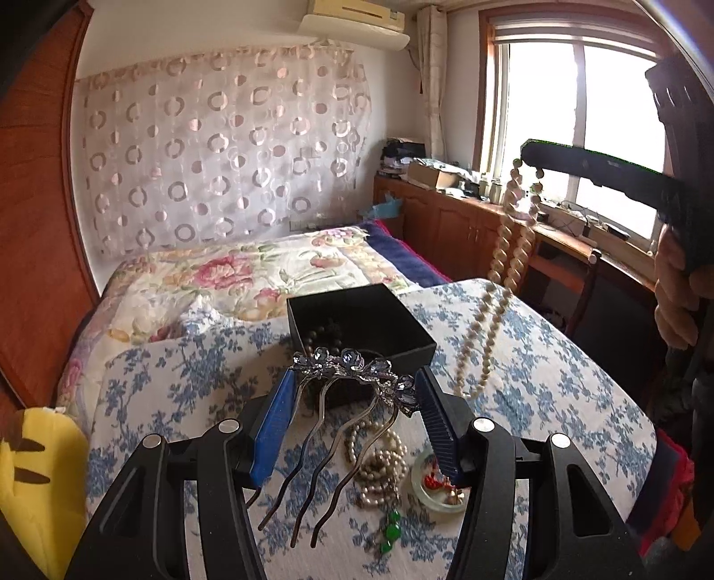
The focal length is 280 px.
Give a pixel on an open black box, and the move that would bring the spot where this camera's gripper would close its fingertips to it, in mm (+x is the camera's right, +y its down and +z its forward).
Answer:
(410,362), offset (53, 23, 132)

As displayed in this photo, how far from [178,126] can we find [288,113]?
0.814 m

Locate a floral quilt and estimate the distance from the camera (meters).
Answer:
(249, 272), 1.090 meters

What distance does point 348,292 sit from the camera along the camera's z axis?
343 mm

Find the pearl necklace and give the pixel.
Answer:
[525,246]

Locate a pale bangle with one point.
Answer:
(440, 490)

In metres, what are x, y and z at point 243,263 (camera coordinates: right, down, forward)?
(-0.507, -0.184, 1.156)

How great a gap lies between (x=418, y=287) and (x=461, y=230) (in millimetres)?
765

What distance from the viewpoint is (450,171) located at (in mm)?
1634

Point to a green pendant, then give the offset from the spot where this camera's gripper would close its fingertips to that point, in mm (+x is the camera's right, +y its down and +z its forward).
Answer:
(392, 531), offset (28, 142, 27)

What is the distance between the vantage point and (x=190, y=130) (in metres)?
1.353

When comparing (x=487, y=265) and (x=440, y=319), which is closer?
(x=440, y=319)

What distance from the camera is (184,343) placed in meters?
0.315

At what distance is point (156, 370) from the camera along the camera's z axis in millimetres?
270

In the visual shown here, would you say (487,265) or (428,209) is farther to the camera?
(428,209)

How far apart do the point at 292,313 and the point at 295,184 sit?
1931 mm

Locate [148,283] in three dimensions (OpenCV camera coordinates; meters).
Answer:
(-0.887, -0.088, 0.922)

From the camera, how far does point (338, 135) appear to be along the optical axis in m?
1.865

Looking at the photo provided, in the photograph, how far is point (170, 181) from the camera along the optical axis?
147.4cm

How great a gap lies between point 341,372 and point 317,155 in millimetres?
2156

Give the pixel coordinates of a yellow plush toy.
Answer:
(39, 482)

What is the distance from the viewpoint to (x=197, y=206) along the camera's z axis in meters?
1.678

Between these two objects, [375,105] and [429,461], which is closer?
[429,461]
